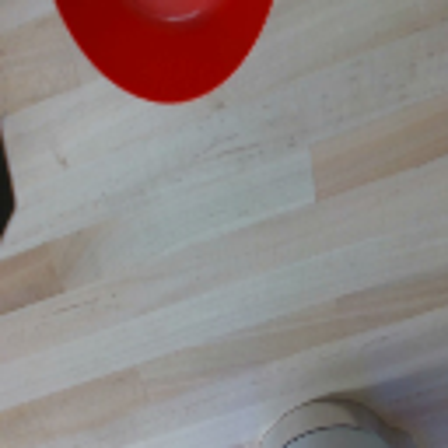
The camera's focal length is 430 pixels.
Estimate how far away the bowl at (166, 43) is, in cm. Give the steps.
True span ≈ 8.7 cm
Edges: (82, 50), (250, 50)
Span in the image = 250 − 82 = 168 px
Distance from the camera = focal length × true span ÷ span in the image = 430 × 8.7 ÷ 168 = 22.3 cm
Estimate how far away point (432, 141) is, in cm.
28.5
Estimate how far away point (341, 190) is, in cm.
29.7
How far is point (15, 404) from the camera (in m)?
0.372
